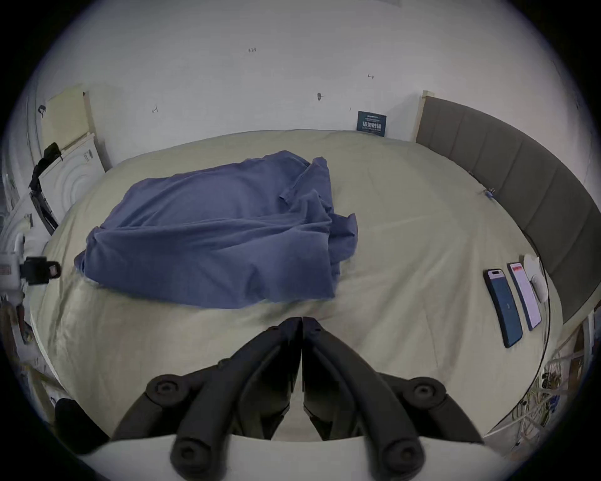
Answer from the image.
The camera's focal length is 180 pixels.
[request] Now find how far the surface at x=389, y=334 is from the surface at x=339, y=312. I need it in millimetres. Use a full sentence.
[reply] Measured point to point, the surface at x=339, y=312 and the surface at x=389, y=334 are 62 mm apart.
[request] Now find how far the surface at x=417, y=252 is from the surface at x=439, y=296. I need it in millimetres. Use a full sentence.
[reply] Measured point to point, the surface at x=439, y=296 and the surface at x=417, y=252 are 76 mm apart.
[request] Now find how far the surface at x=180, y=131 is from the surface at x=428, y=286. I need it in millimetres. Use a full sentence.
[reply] Measured point to point, the surface at x=428, y=286 and the surface at x=180, y=131 are 1269 mm apart.
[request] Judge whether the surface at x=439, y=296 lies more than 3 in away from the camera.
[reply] Yes
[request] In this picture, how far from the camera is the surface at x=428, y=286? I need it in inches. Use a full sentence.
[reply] Measured from the camera, the surface at x=428, y=286 is 7.7 in away.
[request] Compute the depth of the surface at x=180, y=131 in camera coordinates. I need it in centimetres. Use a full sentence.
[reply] The distance between the lens and the surface at x=180, y=131 is 76.2 cm.
